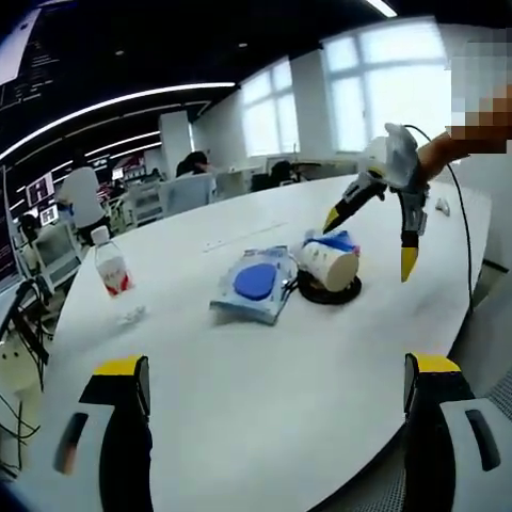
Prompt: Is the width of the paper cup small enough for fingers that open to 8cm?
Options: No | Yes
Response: Yes

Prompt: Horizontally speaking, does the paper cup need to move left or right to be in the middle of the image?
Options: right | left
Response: left

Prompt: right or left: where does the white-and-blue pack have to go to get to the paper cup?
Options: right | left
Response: right

